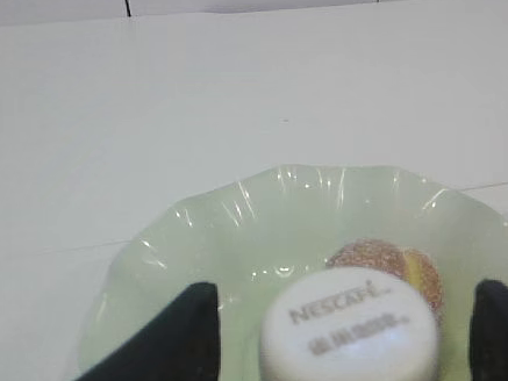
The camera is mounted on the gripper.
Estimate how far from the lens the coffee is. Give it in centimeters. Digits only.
9.0
